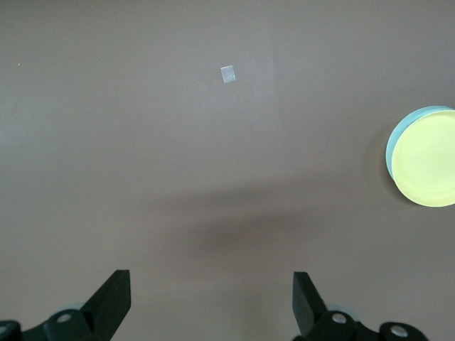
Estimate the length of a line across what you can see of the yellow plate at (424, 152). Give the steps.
True size ≈ 16.9 cm
Opposite edges: (423, 117), (423, 204)
Size in pixels = 204 − 117 = 87 px
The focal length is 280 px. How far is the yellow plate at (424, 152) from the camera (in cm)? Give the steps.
Depth = focal length × true size ÷ size in pixels = 280 × 16.9 ÷ 87 = 54.4 cm
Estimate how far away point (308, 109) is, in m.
0.533
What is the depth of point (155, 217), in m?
0.580
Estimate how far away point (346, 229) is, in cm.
56.9
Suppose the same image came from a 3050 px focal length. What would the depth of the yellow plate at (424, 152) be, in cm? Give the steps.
Depth = focal length × true size ÷ size in pixels = 3050 × 16.9 ÷ 87 = 592.5 cm
